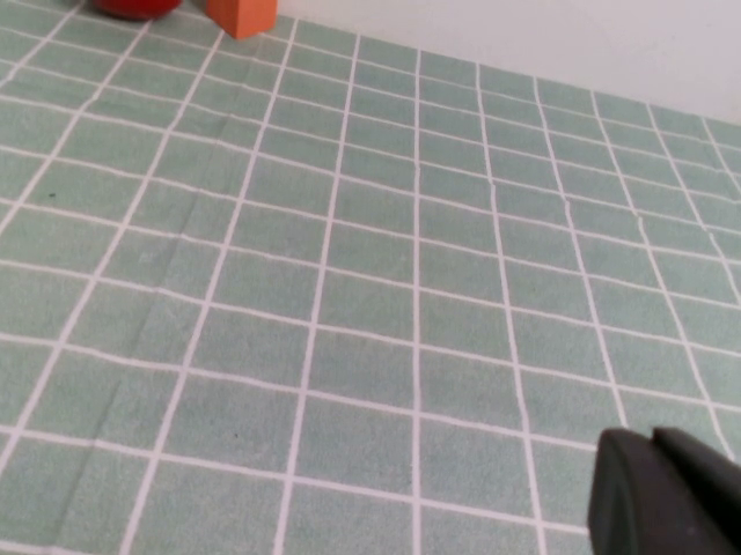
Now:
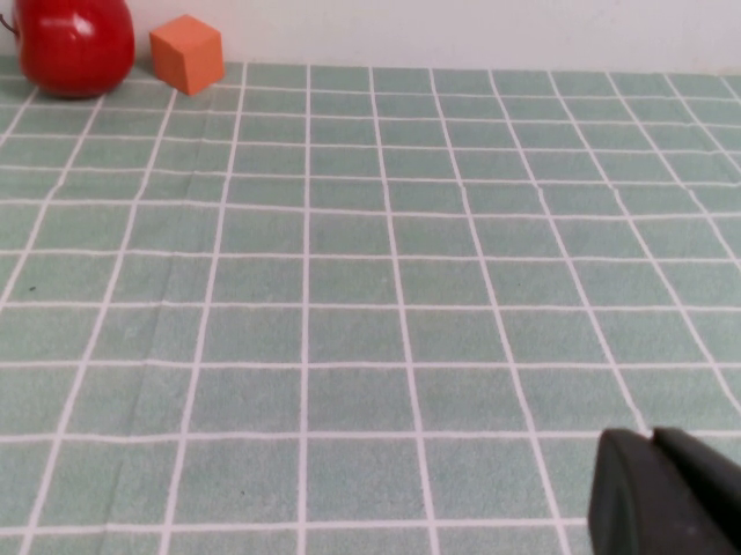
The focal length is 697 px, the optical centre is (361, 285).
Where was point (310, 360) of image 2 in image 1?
[320, 321]
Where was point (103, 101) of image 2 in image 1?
[149, 26]
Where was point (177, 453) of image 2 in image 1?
[176, 385]
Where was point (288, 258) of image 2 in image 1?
[312, 218]
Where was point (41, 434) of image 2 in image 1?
[41, 339]
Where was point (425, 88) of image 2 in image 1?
[469, 81]
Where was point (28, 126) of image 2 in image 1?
[70, 35]
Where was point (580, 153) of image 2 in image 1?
[611, 175]
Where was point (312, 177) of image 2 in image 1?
[346, 144]
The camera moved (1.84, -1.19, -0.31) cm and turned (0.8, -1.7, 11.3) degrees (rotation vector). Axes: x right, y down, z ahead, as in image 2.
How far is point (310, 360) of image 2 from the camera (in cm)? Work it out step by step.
Match in image 1: (320, 321)
Lens distortion: small
Without the rotation = (320, 321) rotated by (-0.8, 1.7, -11.3) degrees = (349, 336)
Disparity in x = 349 - 310 = 39 px
Pixels from centre = 349 - 361 = -12 px
Depth = (focal length × move right - pixels from centre × move ahead) / disparity = (697 × 1.84 - (-12) × (-0.31)) / 39 = (1282.48 - 3.72) / 39 = 1278.76 / 39 = 32.8 cm
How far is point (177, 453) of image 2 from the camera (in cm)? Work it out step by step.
Match in image 1: (176, 385)
Lens distortion: small
Without the rotation = (176, 385) rotated by (-0.8, 1.7, -11.3) degrees = (221, 426)
Disparity in x = 221 - 177 = 44 px
Pixels from centre = 221 - 361 = -140 px
Depth = (focal length × move right - pixels from centre × move ahead) / disparity = (697 × 1.84 - (-140) × (-0.31)) / 44 = (1282.48 - 43.4) / 44 = 1239.08 / 44 = 28.2 cm
